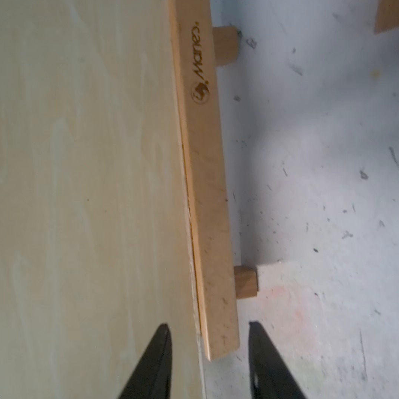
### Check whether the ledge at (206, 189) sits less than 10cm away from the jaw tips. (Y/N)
Y

